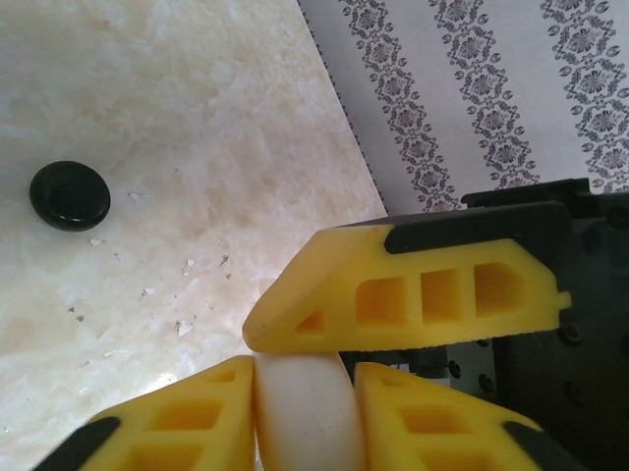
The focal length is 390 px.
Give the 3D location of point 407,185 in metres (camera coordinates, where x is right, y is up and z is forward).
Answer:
(0.189, 0.101, 0.737)

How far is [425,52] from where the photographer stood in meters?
0.633

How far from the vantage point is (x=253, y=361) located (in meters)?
0.086

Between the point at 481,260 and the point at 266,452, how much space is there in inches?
2.24

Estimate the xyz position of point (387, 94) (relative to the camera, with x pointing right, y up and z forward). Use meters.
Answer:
(0.142, 0.257, 0.687)

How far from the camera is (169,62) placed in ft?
1.236

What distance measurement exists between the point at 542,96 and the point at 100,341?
2.153ft

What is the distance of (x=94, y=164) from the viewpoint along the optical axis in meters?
0.294

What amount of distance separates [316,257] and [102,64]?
1.065ft

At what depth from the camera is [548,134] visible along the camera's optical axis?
0.596 meters

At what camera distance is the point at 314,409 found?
72 mm

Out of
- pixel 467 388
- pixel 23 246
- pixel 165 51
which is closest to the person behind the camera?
pixel 467 388

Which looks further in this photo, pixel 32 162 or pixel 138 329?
pixel 138 329

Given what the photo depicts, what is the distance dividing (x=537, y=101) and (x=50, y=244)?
0.655 m

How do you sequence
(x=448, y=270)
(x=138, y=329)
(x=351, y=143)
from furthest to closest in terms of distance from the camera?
(x=351, y=143), (x=138, y=329), (x=448, y=270)

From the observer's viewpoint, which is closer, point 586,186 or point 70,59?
point 586,186

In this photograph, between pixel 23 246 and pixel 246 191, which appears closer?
pixel 23 246

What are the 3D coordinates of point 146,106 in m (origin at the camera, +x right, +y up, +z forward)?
(-0.144, 0.119, 0.344)

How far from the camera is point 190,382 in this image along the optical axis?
76 millimetres

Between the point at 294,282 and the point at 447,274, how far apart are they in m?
0.033

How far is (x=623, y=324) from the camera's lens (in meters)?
0.085

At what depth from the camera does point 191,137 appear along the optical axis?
376mm

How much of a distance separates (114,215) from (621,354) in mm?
308
